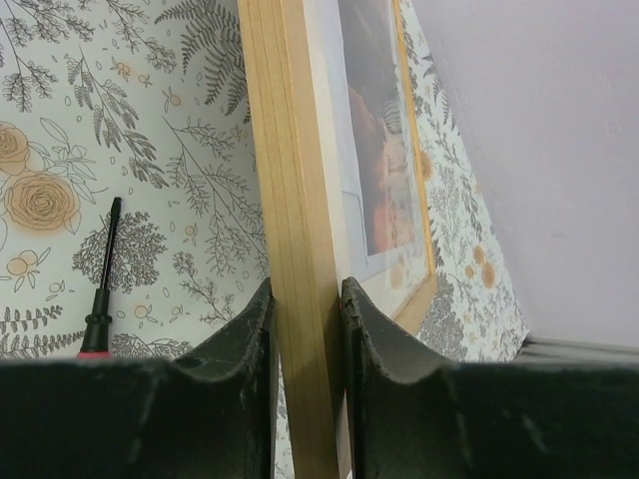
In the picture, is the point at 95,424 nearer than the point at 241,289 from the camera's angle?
Yes

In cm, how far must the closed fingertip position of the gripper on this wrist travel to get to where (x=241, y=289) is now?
20.1

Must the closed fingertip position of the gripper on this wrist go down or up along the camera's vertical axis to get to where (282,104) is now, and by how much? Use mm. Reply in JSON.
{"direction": "up", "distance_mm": 61}

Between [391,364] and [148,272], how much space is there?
0.260m

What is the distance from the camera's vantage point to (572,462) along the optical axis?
0.097 feet

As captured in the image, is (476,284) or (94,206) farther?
(476,284)

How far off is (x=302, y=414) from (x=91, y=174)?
24.0 cm

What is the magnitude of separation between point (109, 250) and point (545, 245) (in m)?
0.603

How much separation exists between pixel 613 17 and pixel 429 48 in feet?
0.704

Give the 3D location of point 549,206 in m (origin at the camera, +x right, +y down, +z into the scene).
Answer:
(0.343, -0.052, 0.574)

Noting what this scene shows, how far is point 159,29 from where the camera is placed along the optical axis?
31.4 cm

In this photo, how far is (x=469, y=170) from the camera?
60.0cm

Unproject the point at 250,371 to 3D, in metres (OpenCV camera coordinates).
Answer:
(-0.012, 0.024, 0.070)

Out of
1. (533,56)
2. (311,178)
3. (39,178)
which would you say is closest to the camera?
(311,178)

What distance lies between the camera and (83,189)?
0.269 meters

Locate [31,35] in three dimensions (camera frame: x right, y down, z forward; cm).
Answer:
(-19.1, -13.7, 25.9)

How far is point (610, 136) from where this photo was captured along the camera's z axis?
19.11 inches

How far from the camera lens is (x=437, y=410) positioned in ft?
0.145

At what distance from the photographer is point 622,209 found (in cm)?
51.5

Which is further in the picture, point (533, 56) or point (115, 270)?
point (533, 56)

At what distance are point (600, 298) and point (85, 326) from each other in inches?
26.56

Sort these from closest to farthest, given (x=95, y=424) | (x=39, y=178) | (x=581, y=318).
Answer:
1. (x=95, y=424)
2. (x=39, y=178)
3. (x=581, y=318)

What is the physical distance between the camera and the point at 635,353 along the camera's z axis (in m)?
0.590

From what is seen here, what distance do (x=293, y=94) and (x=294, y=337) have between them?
0.076m

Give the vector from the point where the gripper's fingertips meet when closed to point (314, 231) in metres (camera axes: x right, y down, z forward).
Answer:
(0.001, -0.021, -0.027)

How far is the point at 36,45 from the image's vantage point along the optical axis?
26.0cm

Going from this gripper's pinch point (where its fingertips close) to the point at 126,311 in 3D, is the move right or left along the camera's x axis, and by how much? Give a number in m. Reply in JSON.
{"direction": "left", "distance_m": 0.136}
